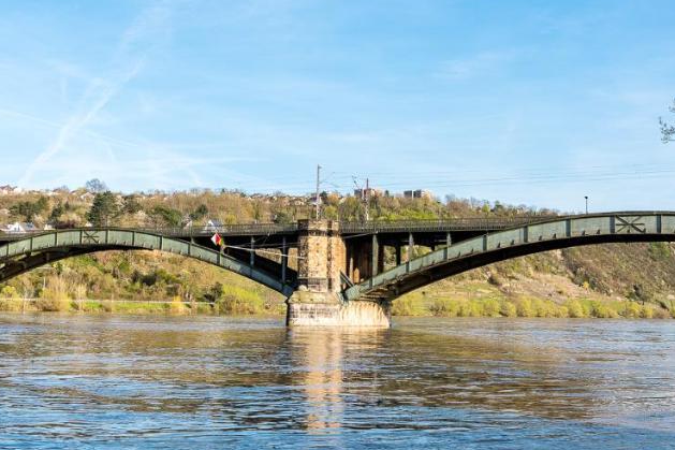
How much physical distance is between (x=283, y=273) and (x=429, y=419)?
57.4 meters

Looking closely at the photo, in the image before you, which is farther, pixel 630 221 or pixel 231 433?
pixel 630 221

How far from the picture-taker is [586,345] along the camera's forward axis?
6156 cm

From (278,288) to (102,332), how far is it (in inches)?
748

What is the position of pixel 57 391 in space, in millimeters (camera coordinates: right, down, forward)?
(-8155, 4850, 25700)

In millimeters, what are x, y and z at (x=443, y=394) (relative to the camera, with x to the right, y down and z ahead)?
(3113, 5032, 26966)

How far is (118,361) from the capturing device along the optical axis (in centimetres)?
3756

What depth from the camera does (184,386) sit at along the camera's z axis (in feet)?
91.2

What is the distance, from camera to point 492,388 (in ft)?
96.7

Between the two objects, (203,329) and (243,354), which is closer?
(243,354)

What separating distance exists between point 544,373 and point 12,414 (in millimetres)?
22766

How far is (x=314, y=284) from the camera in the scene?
75.6 meters

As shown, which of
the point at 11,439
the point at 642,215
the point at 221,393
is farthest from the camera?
the point at 642,215

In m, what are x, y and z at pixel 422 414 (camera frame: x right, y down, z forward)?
(2.02, 4.56, 21.91)

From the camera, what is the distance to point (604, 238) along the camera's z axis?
65044mm

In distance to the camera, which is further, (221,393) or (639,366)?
(639,366)

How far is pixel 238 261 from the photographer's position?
77.5 metres

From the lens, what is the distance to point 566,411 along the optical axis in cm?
2322

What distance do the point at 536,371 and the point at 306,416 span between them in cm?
1887

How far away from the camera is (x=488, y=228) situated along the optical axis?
6897 centimetres

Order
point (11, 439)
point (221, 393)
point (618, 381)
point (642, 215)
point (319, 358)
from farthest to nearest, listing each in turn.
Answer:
point (642, 215) → point (319, 358) → point (618, 381) → point (221, 393) → point (11, 439)

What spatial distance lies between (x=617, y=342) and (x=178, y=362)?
40910 mm

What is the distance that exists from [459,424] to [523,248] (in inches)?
1955
